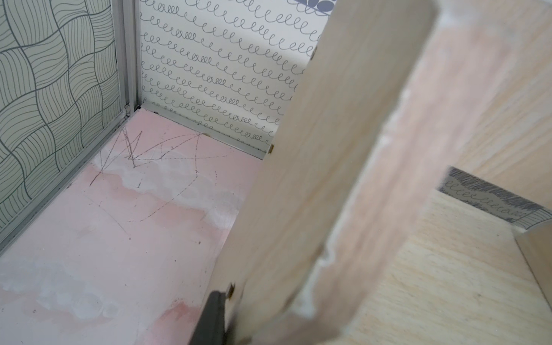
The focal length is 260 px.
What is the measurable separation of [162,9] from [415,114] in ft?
1.545

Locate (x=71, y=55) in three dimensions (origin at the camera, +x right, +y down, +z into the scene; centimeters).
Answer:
(-29.0, -15.5, 32.5)

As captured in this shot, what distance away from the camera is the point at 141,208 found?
36.7 centimetres

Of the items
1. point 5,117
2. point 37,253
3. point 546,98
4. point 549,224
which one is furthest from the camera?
point 37,253

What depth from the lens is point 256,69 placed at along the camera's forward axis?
1.434 ft

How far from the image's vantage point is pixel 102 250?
1.034ft

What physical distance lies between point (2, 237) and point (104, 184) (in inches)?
5.49

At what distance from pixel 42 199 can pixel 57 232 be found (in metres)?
0.092

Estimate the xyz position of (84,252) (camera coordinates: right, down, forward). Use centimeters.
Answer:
(-24.7, 9.6, 30.7)

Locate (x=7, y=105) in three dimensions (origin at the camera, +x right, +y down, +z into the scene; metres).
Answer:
(-0.314, -0.073, 0.262)

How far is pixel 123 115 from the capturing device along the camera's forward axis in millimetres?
486

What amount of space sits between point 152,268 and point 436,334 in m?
0.307

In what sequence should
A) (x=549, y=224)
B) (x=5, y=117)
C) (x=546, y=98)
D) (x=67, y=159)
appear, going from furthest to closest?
(x=67, y=159), (x=5, y=117), (x=549, y=224), (x=546, y=98)

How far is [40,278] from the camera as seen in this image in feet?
0.902

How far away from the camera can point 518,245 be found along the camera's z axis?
22.1 centimetres

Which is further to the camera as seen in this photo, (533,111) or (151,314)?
(151,314)

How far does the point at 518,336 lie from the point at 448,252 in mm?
50

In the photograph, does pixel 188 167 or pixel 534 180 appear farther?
pixel 188 167

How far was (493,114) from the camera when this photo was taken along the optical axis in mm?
167

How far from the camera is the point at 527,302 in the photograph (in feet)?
0.619

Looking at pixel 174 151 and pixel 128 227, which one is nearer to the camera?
pixel 128 227

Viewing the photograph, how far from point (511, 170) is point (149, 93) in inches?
21.66

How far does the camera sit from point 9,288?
0.260 metres
